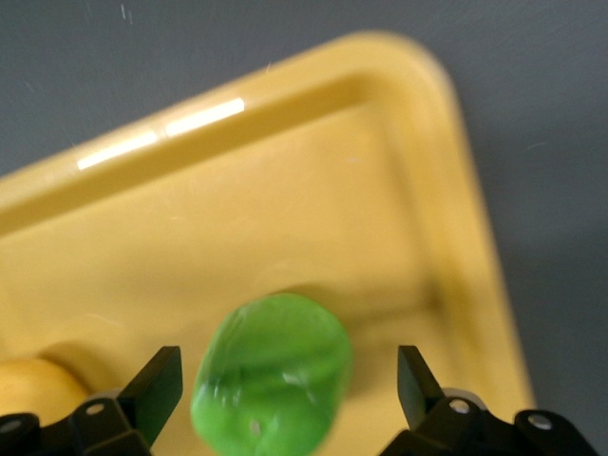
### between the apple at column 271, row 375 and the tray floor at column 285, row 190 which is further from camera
tray floor

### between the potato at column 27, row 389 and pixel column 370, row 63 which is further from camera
potato at column 27, row 389

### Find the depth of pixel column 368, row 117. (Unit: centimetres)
18.0

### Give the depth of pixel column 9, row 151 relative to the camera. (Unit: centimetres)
21.0

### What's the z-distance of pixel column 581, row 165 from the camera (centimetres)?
17.2

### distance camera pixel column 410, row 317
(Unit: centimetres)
19.8

